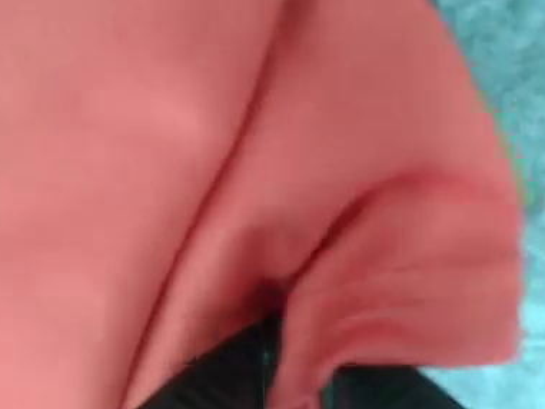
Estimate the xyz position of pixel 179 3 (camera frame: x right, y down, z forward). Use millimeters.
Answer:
(-12, -26, 87)

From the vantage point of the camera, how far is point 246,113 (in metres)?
0.10

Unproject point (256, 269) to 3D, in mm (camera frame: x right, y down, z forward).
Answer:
(-3, 11, 109)

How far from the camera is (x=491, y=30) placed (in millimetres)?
94

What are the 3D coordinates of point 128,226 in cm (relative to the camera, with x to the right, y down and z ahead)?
(-2.3, 0.4, 10.4)

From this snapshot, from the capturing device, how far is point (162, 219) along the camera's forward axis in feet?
0.34

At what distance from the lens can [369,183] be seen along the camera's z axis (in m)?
0.10

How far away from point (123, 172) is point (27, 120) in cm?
1.5

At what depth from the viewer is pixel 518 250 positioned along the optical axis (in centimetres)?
10.7

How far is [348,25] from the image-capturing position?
89 millimetres

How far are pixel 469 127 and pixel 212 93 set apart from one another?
0.126 feet

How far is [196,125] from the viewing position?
3.76 inches

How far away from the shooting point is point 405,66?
0.301ft

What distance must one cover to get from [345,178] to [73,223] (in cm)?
4.3

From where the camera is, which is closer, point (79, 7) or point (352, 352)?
point (79, 7)

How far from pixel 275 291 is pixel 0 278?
4.5cm

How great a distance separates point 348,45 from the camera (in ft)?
0.30

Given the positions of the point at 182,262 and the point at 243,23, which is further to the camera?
the point at 182,262

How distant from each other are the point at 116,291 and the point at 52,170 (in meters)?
0.02

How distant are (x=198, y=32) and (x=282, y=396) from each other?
6.5cm
